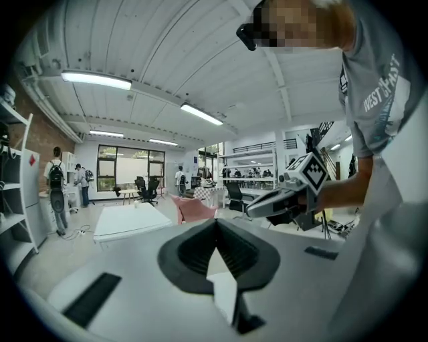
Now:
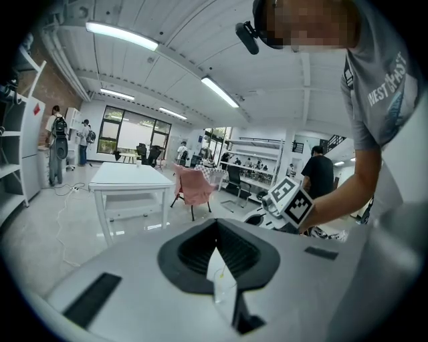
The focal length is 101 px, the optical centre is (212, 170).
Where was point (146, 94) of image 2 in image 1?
[134, 129]
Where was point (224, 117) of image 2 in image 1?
[213, 135]
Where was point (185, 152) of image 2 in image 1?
[183, 177]
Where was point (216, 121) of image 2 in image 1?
[206, 140]
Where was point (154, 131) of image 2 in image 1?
[149, 162]
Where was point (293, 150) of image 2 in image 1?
[288, 147]
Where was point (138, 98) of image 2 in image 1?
[127, 134]
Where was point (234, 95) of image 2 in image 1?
[216, 114]
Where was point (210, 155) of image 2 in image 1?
[209, 173]
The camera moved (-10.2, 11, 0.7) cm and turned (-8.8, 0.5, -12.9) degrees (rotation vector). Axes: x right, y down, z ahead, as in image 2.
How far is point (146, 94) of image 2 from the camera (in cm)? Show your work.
Same point in image 1: (134, 129)
Lens distortion: too large to triangulate
Depth: about 227.2 cm
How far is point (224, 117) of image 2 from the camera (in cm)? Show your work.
Same point in image 1: (213, 135)
Lens distortion: small
Corrected for the turn = (213, 135) rotated by (8.8, -0.5, 12.9) degrees = (222, 118)
Disparity in x = 222 - 224 = -2 px, too small to triangulate
Depth: about 380.0 cm
